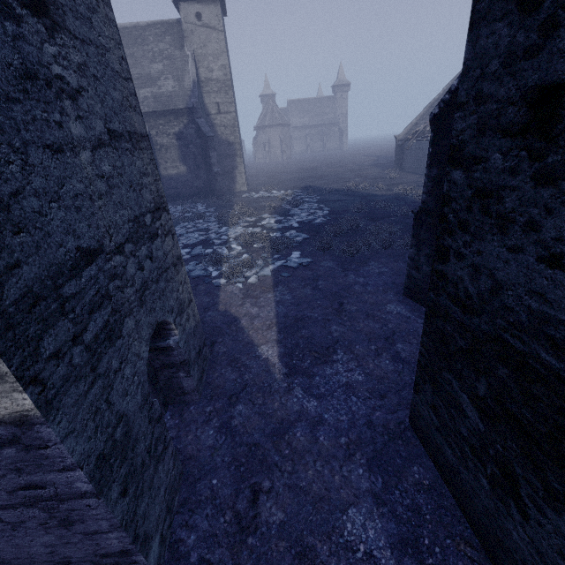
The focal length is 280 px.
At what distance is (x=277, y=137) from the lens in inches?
2411

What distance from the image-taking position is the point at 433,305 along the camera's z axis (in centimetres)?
315

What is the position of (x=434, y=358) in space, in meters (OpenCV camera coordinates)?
(1.76, 0.88, 3.27)

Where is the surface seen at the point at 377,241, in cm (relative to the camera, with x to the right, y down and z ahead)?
(348, -150, 1035)

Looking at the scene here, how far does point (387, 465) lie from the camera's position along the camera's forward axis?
12.1 ft

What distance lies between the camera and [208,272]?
9883mm

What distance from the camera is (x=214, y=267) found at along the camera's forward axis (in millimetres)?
10062

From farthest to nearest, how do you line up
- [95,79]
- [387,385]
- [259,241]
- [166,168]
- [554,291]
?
[166,168]
[259,241]
[387,385]
[95,79]
[554,291]

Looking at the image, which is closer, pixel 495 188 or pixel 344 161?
pixel 495 188

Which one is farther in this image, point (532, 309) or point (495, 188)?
point (495, 188)

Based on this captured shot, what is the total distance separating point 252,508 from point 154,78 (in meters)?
28.0

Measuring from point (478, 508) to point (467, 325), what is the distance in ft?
6.32

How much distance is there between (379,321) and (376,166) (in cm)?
3349

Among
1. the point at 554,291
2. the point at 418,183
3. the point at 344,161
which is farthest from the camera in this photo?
the point at 344,161

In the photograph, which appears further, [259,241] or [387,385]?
[259,241]

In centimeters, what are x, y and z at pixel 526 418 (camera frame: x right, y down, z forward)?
(181, 101, 210)

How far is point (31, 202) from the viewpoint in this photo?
1.88 m

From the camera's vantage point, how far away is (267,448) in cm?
405

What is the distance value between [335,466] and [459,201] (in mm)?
3504

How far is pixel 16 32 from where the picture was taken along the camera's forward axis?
193cm

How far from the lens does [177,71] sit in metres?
22.1

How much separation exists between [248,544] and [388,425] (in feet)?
7.71

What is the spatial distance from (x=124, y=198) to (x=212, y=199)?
22.7 meters
